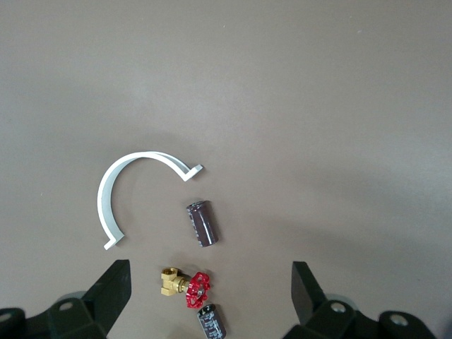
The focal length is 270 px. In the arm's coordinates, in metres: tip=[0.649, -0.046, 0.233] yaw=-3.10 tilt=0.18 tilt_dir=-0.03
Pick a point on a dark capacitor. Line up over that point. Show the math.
Dark capacitor: pixel (201, 223)
Going straight down, the gripper lands at: (250, 202)
Gap right in the picture ≈ -0.067 m
Gap up in the picture ≈ -0.027 m
Picture right, in the arm's axes = (cos(yaw), sin(yaw)) = (cos(-3.10), sin(-3.10)) = (-0.999, -0.042)
Picture up, in the arm's axes = (-sin(yaw), cos(yaw)) = (0.042, -0.999)
Move = gap right · picture right + gap up · picture up = -0.067 · (-0.999, -0.042) + (-0.027) · (0.042, -0.999) = (0.066, 0.030) m
New position = tip + move = (0.649, -0.046) + (0.066, 0.030) = (0.715, -0.016) m
Length of the move = √(0.066² + 0.030²) = 0.072 m
Already lined up (within 0.02 m)? 0.072 ≥ 0.02, so no
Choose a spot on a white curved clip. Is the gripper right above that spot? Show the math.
White curved clip: pixel (105, 192)
Going straight down, the gripper lands at: (250, 202)
Gap right in the picture ≈ -0.223 m
Gap up in the picture ≈ 0.015 m
Picture right, in the arm's axes = (cos(yaw), sin(yaw)) = (cos(-3.10), sin(-3.10)) = (-0.999, -0.042)
Picture up, in the arm's axes = (-sin(yaw), cos(yaw)) = (0.042, -0.999)
Move = gap right · picture right + gap up · picture up = -0.223 · (-0.999, -0.042) + 0.015 · (0.042, -0.999) = (0.223, -0.006) m
New position = tip + move = (0.649, -0.046) + (0.223, -0.006) = (0.872, -0.052) m
Length of the move = √(0.223² + (-0.006)²) = 0.223 m
Lined up (within 0.02 m)? 0.223 ≥ 0.02, so no
